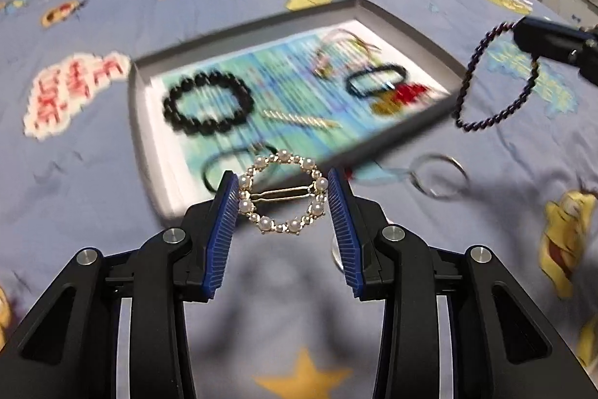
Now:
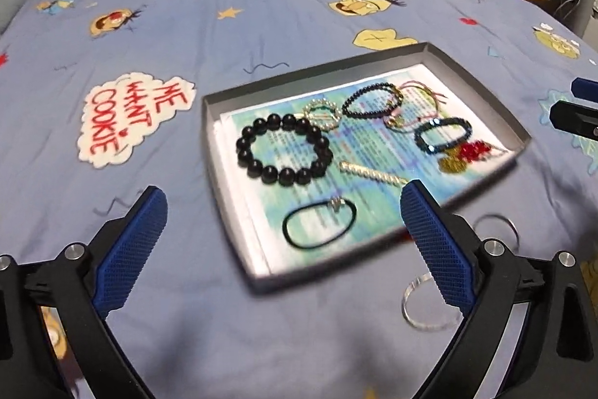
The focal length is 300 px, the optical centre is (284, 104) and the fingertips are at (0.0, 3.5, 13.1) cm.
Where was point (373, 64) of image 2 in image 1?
[302, 20]
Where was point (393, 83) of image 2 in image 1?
[323, 38]
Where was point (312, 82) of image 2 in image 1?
[239, 41]
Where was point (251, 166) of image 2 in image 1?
[175, 120]
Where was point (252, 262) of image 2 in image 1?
[168, 207]
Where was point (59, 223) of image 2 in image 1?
[5, 195]
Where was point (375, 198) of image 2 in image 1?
[298, 141]
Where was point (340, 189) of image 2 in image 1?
[263, 135]
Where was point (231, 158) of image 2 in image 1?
[157, 116]
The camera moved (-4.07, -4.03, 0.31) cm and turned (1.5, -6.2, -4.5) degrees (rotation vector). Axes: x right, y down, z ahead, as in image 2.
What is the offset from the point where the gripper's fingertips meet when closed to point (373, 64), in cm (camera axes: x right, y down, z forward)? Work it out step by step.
Match in image 1: (302, 20)
Lens distortion: small
Corrected for the turn = (302, 20) rotated by (-1.5, 6.2, 4.5) degrees = (341, 30)
Disparity in y = 30 − 64 = -34 px
Pixels from centre = 30 − 104 = -74 px
Depth = (focal length × move down − pixels from centre × move ahead) ÷ disparity = (300 × (-4.03) − (-74) × 0.31) ÷ (-34) = (-1209 − (-22.94)) ÷ (-34) = -1186.06 ÷ (-34) = 34.9 cm
Right of the camera ≈ 10.8 cm
Down from the camera ≈ -4.8 cm
From the fingertips = (right, down, depth) − fingertips = (10.8, -4.8, 34.9) − (0.0, 3.5, 13.1) = (10.8, -8.3, 21.8) cm
If I closed now, would that point be between the fingertips? no
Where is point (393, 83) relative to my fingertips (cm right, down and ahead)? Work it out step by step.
Match in image 1: (323, 38)
Lens distortion: small
Corrected for the turn = (323, 38) rotated by (-1.5, 6.2, 4.5) degrees = (361, 49)
Disparity in y = 49 − 83 = -34 px
Pixels from centre = 49 − 104 = -55 px
Depth = (focal length × move down − pixels from centre × move ahead) ÷ disparity = (300 × (-4.03) − (-55) × 0.31) ÷ (-34) = (-1209 − (-17.05)) ÷ (-34) = -1191.95 ÷ (-34) = 35.1 cm
Right of the camera ≈ 13.3 cm
Down from the camera ≈ -2.5 cm
From the fingertips = (right, down, depth) − fingertips = (13.3, -2.5, 35.1) − (0.0, 3.5, 13.1) = (13.3, -6.0, 22.0) cm
If I closed now, would that point be between the fingertips? no
